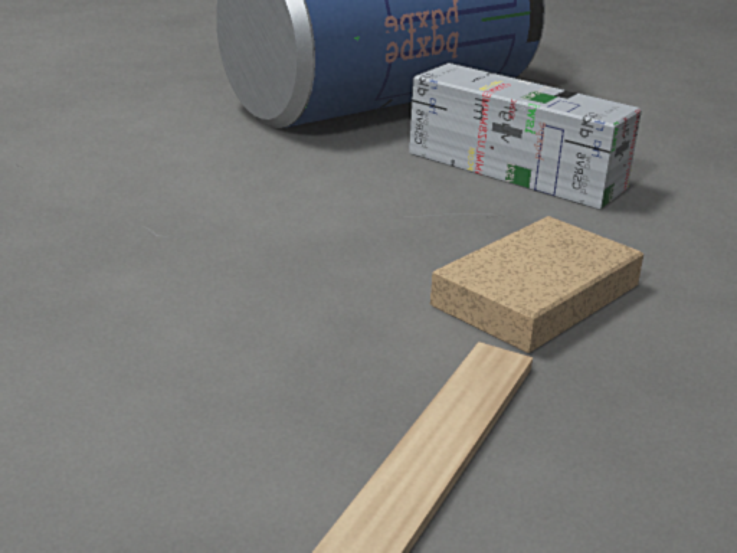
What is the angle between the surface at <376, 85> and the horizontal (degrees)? 64
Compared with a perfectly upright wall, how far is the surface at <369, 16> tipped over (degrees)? 22
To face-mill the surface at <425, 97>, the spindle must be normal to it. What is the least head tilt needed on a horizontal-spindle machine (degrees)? 0
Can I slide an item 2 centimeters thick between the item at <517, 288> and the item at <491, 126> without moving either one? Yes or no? yes
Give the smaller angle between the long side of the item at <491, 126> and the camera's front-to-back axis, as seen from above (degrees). 55
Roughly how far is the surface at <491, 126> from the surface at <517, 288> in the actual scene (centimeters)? 10
